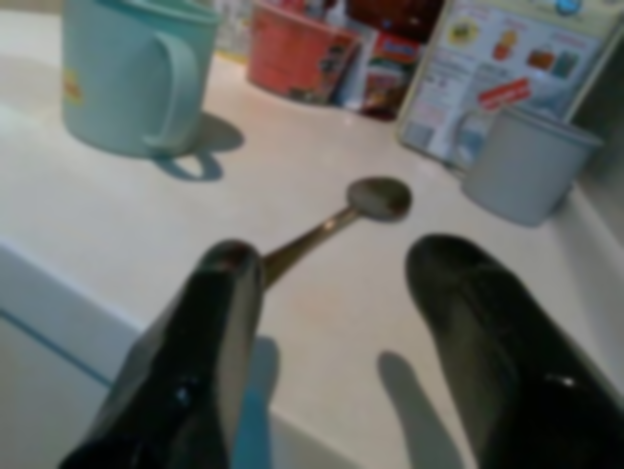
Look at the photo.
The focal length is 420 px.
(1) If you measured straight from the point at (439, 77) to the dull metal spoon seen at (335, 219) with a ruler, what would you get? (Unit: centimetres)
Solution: 25.0 cm.
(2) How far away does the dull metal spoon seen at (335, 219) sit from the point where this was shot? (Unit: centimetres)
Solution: 24.5 cm.
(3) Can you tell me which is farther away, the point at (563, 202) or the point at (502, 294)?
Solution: The point at (563, 202).
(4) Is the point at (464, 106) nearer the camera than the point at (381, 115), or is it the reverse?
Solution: The point at (464, 106).
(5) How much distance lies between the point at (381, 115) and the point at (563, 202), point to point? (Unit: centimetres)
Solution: 24.4 cm.
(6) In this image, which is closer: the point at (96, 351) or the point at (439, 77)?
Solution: The point at (96, 351).
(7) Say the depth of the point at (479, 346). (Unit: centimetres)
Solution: 7.1 cm.
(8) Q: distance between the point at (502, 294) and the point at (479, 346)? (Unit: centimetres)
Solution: 1.0 cm.
